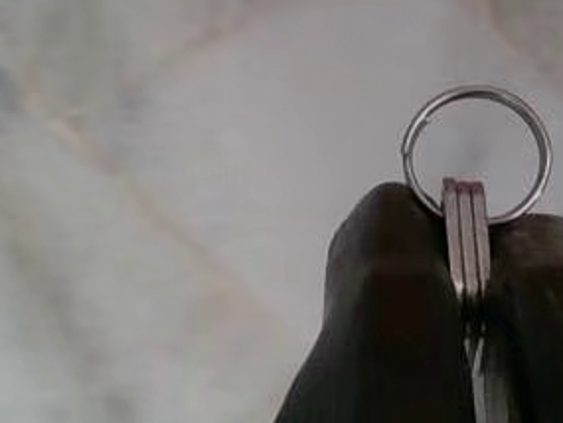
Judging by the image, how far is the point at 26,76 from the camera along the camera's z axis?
66.6cm

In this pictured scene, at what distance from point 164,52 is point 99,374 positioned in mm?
258

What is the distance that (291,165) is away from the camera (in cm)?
62.9

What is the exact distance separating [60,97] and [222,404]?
27.3cm

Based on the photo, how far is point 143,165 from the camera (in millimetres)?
649

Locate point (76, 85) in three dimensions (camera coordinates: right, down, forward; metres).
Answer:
(-0.160, -0.100, 0.659)

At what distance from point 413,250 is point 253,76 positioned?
569mm

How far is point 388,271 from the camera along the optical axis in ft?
0.235

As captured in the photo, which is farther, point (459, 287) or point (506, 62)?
point (506, 62)

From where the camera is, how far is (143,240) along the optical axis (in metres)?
0.649

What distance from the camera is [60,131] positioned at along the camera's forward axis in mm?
661

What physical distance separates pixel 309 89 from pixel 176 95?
0.343 ft

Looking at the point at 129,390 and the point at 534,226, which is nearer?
the point at 534,226

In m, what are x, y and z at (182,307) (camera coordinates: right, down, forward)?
(-0.075, 0.074, 0.644)

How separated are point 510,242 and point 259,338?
0.563 metres

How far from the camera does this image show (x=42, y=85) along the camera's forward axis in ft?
2.177

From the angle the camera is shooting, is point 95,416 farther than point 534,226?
Yes

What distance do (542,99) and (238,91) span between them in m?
0.239

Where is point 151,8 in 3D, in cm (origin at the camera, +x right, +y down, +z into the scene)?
(-10.1, -16.1, 64.7)

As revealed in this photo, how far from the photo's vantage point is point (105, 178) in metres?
0.655

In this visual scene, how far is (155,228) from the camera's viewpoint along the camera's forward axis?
25.49 inches
